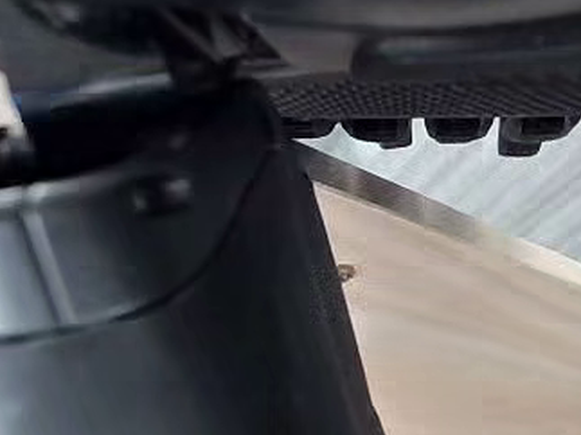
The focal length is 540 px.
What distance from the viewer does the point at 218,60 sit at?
0.059 meters

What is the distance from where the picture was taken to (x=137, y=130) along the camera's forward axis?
0.054 metres

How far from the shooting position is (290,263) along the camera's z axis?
2.19 inches

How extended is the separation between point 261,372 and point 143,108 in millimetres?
27

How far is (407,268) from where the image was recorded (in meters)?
0.138

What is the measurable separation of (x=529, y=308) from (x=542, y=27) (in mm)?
137

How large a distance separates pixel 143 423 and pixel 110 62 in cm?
3.3

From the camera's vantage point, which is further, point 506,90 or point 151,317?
point 506,90

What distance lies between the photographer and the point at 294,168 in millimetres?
62

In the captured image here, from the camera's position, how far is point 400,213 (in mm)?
126

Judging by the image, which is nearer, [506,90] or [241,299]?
[241,299]

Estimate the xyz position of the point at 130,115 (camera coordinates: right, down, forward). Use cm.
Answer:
(-1.5, -0.9, 5.5)

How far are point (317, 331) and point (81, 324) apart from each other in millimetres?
23

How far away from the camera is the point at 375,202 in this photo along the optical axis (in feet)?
0.401

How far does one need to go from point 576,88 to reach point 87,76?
0.192ft

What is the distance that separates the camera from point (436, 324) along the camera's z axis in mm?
165

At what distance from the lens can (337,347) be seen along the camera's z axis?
0.063m

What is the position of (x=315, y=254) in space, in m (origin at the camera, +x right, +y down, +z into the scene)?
(0.003, 0.004, 0.062)

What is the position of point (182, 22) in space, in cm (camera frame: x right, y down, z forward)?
(-1.0, -1.9, 5.5)
